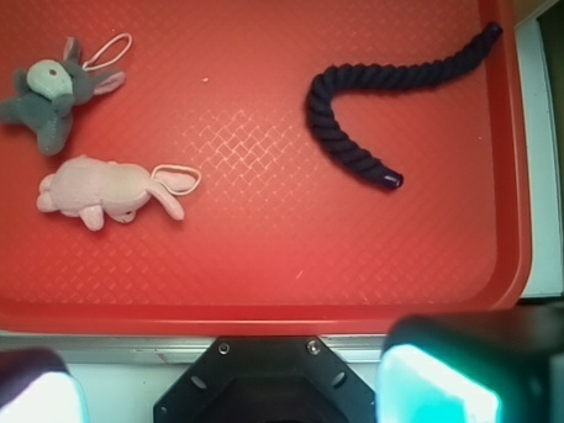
Question: how far away is the grey plush at (47,96) from the camera in this shot
(Unit: cm) Round it. Tell me briefly.
Answer: Its depth is about 24 cm.

Question: The surface at (42,17) is how far from the camera, in cm? Round it. Tell me briefly.
Answer: 28 cm, roughly.

Question: how far away is the red tray at (502,116) from the camera in this shot
(Unit: cm) Round it. Tell me briefly.
Answer: 31 cm, roughly.

Question: Report the depth value at the surface at (400,162). (Unit: cm) Round it. Tell me briefly.
Answer: 30 cm or so.

Question: Which is further into the scene, the surface at (267,185) or the pink bunny at (103,190)? Tell me briefly.
Answer: The surface at (267,185) is further away.

Question: How long would a straight line from the pink bunny at (103,190) to the grey plush at (47,96) be, in cm? Round it. Tell me briefly.
Answer: They're about 7 cm apart.

Question: In the actual world, the surface at (400,162) is how far from the red tray at (502,116), in cm? Round it. Tell me briefly.
Answer: 9 cm or so.

Question: So is the surface at (174,69) further from the camera than 60 cm, would you say? Answer yes or no.
Answer: No.

